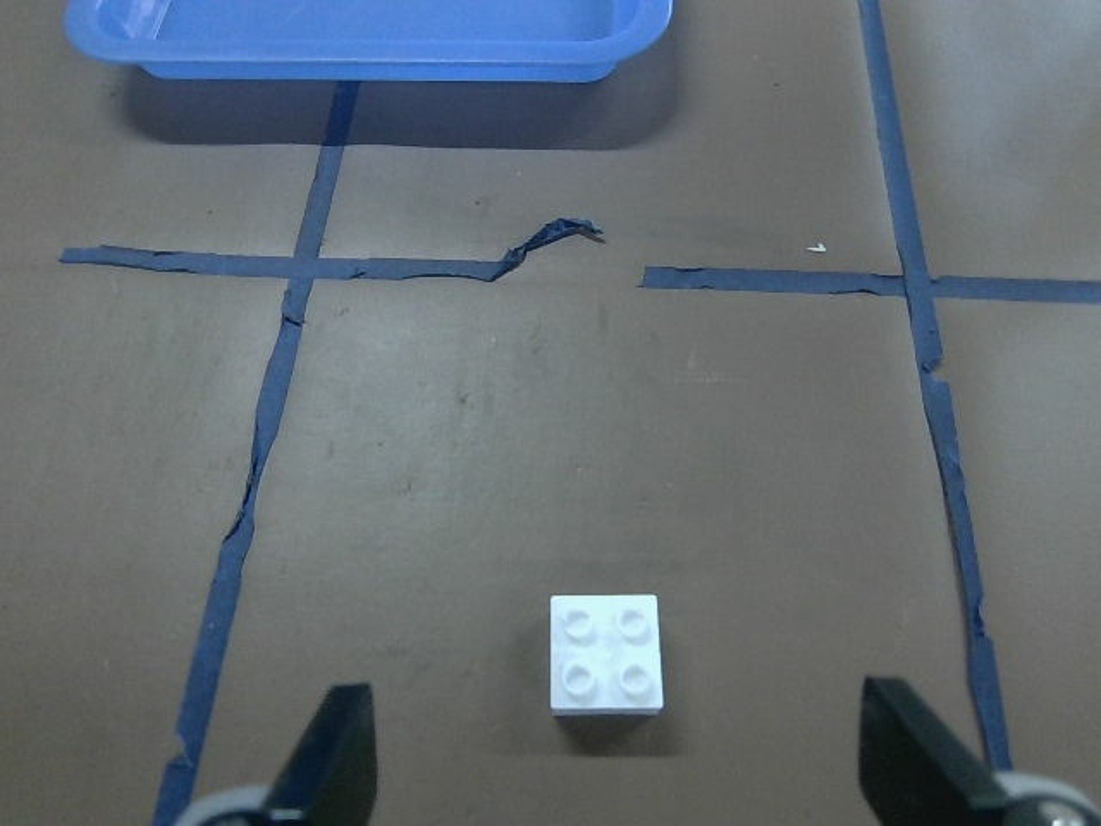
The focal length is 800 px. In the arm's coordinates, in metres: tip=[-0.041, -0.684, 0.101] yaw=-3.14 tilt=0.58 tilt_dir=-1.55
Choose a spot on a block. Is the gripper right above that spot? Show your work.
Block: pixel (606, 641)
Going straight down, the gripper lands at: (600, 746)
Gap right in the image: about 0.002 m
Gap up in the image: about 0.027 m
Image right, in the arm's axes = (cos(yaw), sin(yaw)) = (cos(-3.14), sin(-3.14)) = (-1.000, -0.002)
Image up, in the arm's axes = (-sin(yaw), cos(yaw)) = (0.002, -1.000)
Move = gap right * image right + gap up * image up = 0.002 * (-1.000, -0.002) + 0.027 * (0.002, -1.000) = (-0.002, -0.027) m
Target = tip + move = (-0.041, -0.684) + (-0.002, -0.027) = (-0.043, -0.711) m
Distance to move = sqrt((-0.002)^2 + (-0.027)^2) = 0.027 m
Lined up (within 0.02 m)? 0.027 >= 0.02, so no
